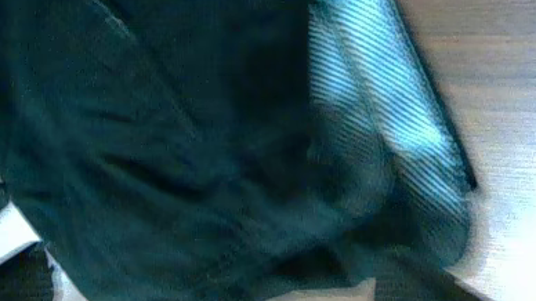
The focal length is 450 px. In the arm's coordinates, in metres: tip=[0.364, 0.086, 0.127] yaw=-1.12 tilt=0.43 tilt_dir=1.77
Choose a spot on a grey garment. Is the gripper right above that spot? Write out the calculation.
Grey garment: at (379, 108)
Spot straight below the gripper: (328, 100)
Offset right in the picture: about 0.022 m
Offset up in the picture: about 0.000 m
Picture right, in the arm's axes = (cos(yaw), sin(yaw)) = (cos(-1.12), sin(-1.12)) = (0.436, -0.900)
Picture up, in the arm's axes = (-sin(yaw), cos(yaw)) = (0.900, 0.436)
Move = offset right * picture right + offset up * picture up = 0.022 * (0.436, -0.900) + 0.000 * (0.900, 0.436) = (0.010, -0.020) m
Goal = tip + move = (0.364, 0.086) + (0.010, -0.020) = (0.374, 0.066) m
Distance to move = sqrt(0.010^2 + (-0.020)^2) = 0.022 m
Lined up (within 0.02 m)? 0.022 >= 0.02, so no
